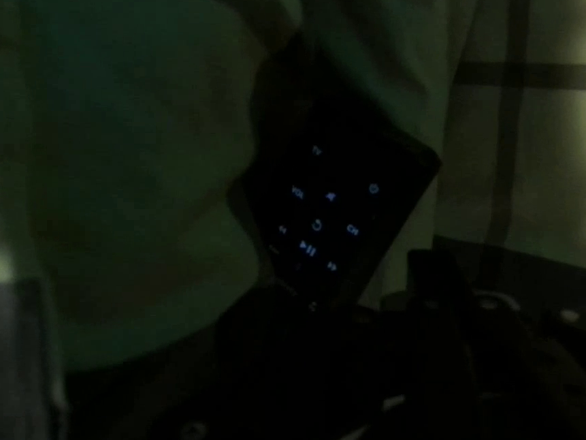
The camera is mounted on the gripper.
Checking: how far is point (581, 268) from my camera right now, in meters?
approx. 0.20 meters

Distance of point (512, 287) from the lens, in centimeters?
approx. 23 centimeters

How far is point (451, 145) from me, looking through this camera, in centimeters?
approx. 23 centimeters

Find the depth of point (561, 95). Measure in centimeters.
approx. 19 centimeters

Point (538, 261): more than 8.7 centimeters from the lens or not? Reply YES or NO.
YES

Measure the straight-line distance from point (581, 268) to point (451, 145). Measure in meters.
approx. 0.08 meters

